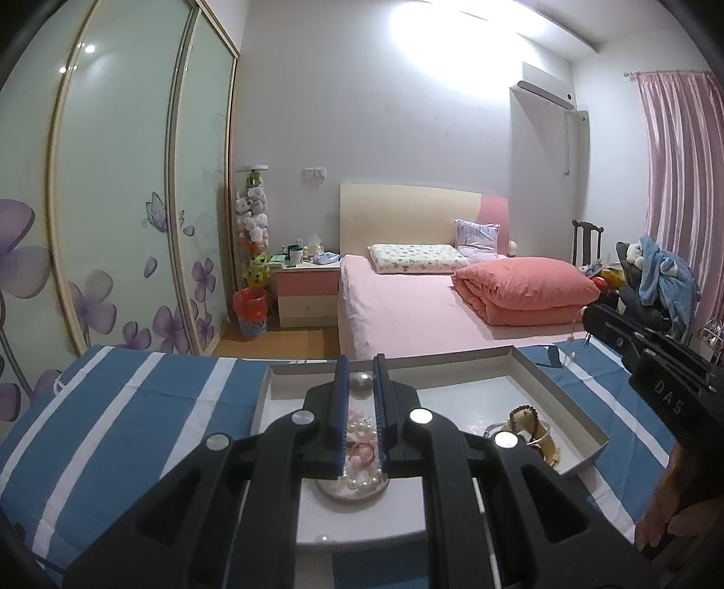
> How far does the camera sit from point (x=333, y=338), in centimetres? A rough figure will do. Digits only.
188
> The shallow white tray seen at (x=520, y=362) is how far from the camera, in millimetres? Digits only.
327
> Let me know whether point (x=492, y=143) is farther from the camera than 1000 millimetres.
yes
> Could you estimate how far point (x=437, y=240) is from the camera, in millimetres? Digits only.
2159
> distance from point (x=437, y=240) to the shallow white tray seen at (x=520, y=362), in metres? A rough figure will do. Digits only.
1.95
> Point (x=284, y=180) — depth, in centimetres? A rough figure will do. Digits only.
196
